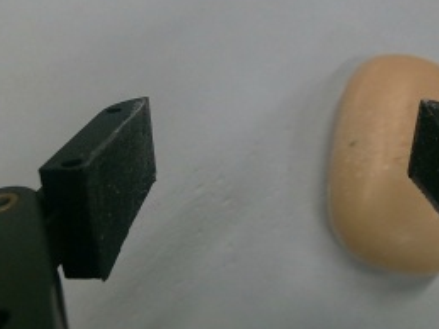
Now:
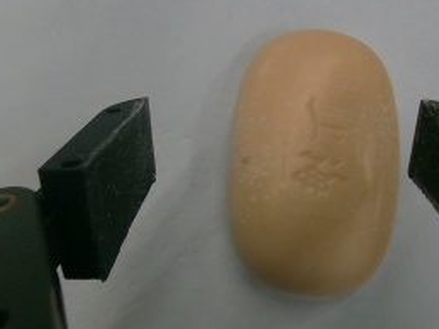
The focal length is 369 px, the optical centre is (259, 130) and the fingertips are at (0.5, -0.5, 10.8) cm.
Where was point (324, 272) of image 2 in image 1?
[416, 247]
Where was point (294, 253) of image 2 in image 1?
[391, 226]
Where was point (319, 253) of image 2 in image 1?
[414, 228]
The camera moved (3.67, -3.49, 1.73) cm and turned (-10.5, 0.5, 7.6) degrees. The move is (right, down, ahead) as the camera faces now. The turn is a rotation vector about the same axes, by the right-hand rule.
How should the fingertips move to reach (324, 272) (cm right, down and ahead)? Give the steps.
In image 1: (416, 247)
Lens distortion: small
Corrected for the turn = (416, 247) rotated by (10.5, -0.5, -7.6) degrees = (416, 155)
Parallax in y = 155 − 272 = -117 px
Pixels from centre = 155 − 130 = 25 px
Depth = (focal length × move down − pixels from centre × move ahead) / parallax = (369 × (-3.49) − 25 × 1.73) / (-117) = (-1287.81 − 43.25) / (-117) = -1331.06 / (-117) = 11.4 cm
Right of the camera = (x − centre x) × depth / focal length = (324 − 259) × 11.4 / 369 = 2.0 cm
Down from the camera = (y − centre y) × depth / focal length = (272 − 130) × 11.4 / 369 = 4.4 cm
Offset = (right, down, depth) − fingertips = (2.0, 4.4, 11.4) − (0.5, -0.5, 10.8) = (1.5, 4.9, 0.6) cm
Would closing now pinch that exact spot? no
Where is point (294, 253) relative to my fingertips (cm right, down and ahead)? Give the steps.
In image 1: (391, 226)
Lens distortion: small
Corrected for the turn = (391, 226) rotated by (10.5, -0.5, -7.6) degrees = (391, 139)
Parallax in y = 139 − 253 = -114 px
Pixels from centre = 139 − 130 = 9 px
Depth = (focal length × move down − pixels from centre × move ahead) / parallax = (369 × (-3.49) − 9 × 1.73) / (-114) = (-1287.81 − 15.57) / (-114) = -1303.38 / (-114) = 11.4 cm
Right of the camera = (x − centre x) × depth / focal length = (294 − 259) × 11.4 / 369 = 1.1 cm
Down from the camera = (y − centre y) × depth / focal length = (253 − 130) × 11.4 / 369 = 3.8 cm
Offset = (right, down, depth) − fingertips = (1.1, 3.8, 11.4) − (0.5, -0.5, 10.8) = (0.6, 4.3, 0.6) cm
Would closing now pinch that exact spot? no
